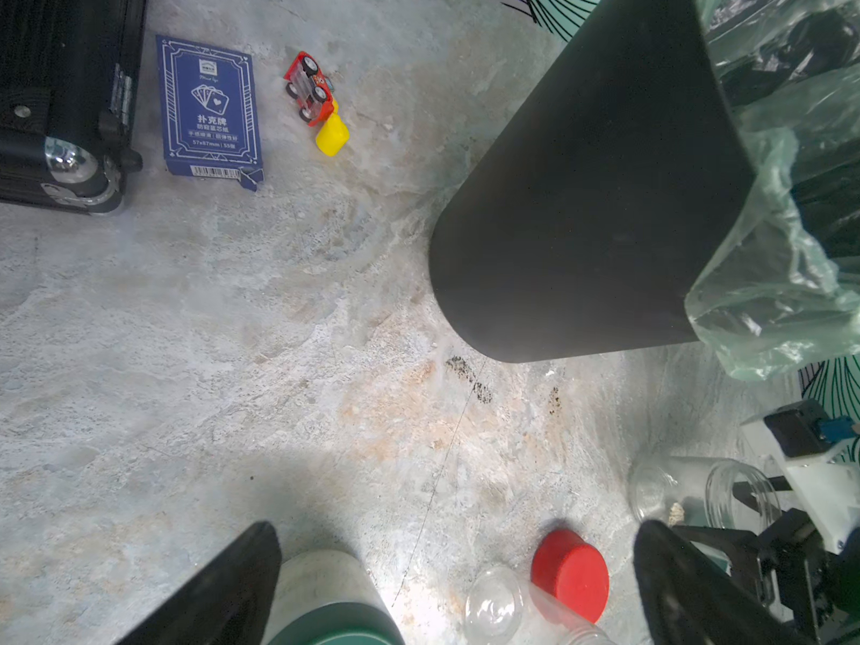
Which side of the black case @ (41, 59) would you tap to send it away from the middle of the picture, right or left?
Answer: right
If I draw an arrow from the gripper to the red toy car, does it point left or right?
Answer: left
